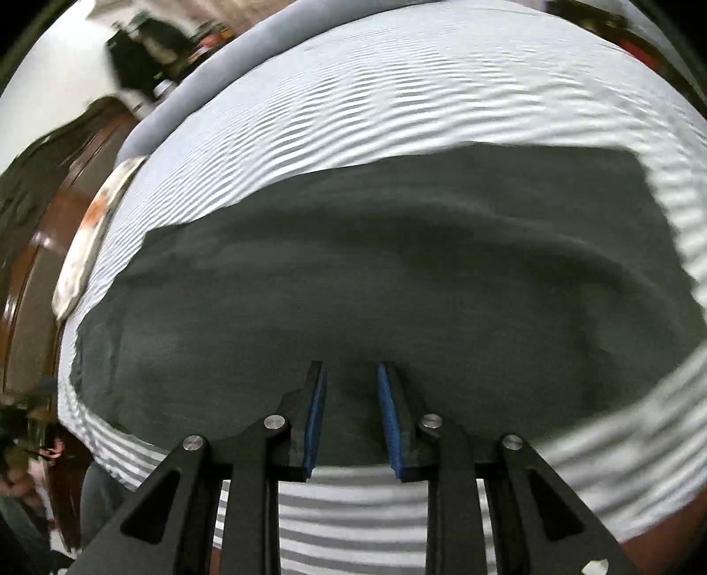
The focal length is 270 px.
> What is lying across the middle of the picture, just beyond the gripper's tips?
It is a piece of dark fabric, possibly a garment, laid out flat.
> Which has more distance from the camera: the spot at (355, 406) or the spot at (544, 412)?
the spot at (355, 406)
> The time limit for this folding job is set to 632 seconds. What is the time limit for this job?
632 seconds
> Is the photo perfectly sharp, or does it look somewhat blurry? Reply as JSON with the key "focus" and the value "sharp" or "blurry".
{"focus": "blurry"}
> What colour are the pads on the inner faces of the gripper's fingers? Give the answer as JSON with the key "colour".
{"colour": "blue"}
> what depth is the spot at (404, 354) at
approximately 12.4cm
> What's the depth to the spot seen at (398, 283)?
approximately 13.8cm
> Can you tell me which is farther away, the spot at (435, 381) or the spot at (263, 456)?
the spot at (435, 381)
